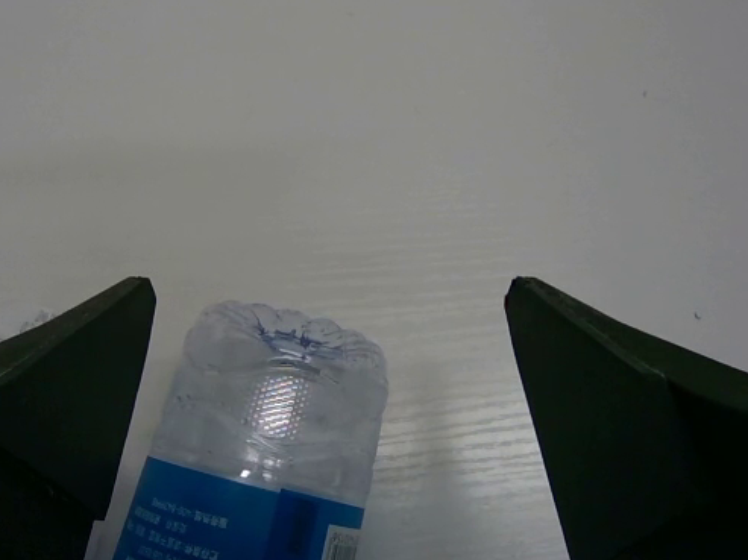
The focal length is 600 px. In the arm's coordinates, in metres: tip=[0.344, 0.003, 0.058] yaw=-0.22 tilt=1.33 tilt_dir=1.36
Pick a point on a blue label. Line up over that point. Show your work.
Blue label: at (193, 518)
Spot straight below the gripper: (332, 324)
Gap right in the image ≈ -0.032 m
Gap up in the image ≈ -0.050 m
Image right, in the arm's axes = (cos(yaw), sin(yaw)) = (cos(-0.22), sin(-0.22)) = (0.976, -0.218)
Image up, in the arm's axes = (-sin(yaw), cos(yaw)) = (0.218, 0.976)
Move = gap right × image right + gap up × image up = -0.032 × (0.976, -0.218) + (-0.050) × (0.218, 0.976) = (-0.042, -0.042) m
Goal = tip + move = (0.344, 0.003) + (-0.042, -0.042) = (0.302, -0.039) m
Length of the move = √((-0.042)² + (-0.042)²) = 0.059 m
Lined up before the move (within 0.02 m)? 0.059 ≥ 0.02, so no
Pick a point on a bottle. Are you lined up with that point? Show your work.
Bottle: at (257, 477)
Spot straight below the gripper: (332, 324)
Gap right in the image ≈ -0.018 m
Gap up in the image ≈ -0.041 m
Image right, in the arm's axes = (cos(yaw), sin(yaw)) = (cos(-0.22), sin(-0.22)) = (0.976, -0.218)
Image up, in the arm's axes = (-sin(yaw), cos(yaw)) = (0.218, 0.976)
Move = gap right × image right + gap up × image up = -0.018 × (0.976, -0.218) + (-0.041) × (0.218, 0.976) = (-0.027, -0.036) m
Goal = tip + move = (0.344, 0.003) + (-0.027, -0.036) = (0.317, -0.033) m
Length of the move = √((-0.027)² + (-0.036)²) = 0.045 m
Lined up (within 0.02 m)? 0.045 ≥ 0.02, so no
